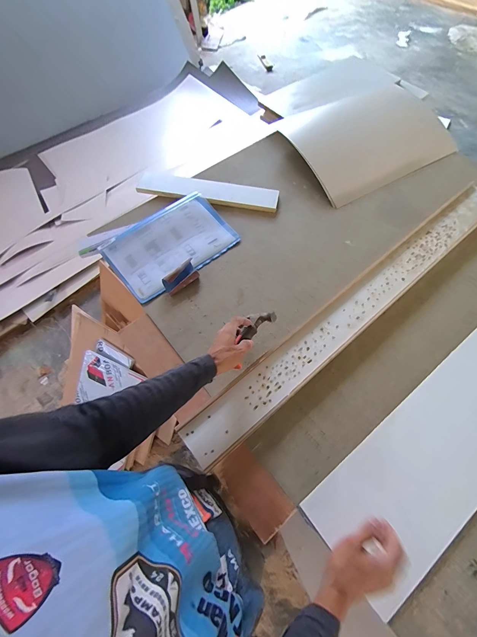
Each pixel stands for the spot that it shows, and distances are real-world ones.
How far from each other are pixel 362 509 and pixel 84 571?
1.719 ft

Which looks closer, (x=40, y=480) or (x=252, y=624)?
(x=40, y=480)

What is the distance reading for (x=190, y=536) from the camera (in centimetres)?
36.6

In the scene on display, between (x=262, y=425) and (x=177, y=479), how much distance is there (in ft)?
0.742

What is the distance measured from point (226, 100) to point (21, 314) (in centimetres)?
204.7

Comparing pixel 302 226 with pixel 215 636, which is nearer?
pixel 215 636

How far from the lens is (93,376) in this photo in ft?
3.827

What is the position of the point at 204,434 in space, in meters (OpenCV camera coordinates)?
(-0.073, 0.247, 0.597)

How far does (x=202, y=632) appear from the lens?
286 mm

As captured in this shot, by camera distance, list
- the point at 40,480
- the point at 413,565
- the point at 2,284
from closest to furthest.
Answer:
the point at 40,480 → the point at 413,565 → the point at 2,284

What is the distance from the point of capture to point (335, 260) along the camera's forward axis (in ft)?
2.666

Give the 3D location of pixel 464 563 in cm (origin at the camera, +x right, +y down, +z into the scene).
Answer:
(40.9, 44.3, 50.6)

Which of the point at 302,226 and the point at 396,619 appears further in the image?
the point at 302,226

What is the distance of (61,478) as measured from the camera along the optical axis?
0.936 feet

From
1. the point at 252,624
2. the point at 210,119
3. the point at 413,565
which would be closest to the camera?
the point at 252,624

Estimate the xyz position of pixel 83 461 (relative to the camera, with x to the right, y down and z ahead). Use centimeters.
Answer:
(-19.4, 17.8, 34.9)

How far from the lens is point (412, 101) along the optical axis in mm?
1006

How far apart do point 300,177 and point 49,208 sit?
1.540 m

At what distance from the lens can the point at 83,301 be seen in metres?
1.619

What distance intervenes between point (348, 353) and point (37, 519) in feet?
2.079

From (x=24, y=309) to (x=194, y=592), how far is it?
5.473ft

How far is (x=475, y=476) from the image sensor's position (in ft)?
1.831

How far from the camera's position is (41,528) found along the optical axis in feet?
0.739
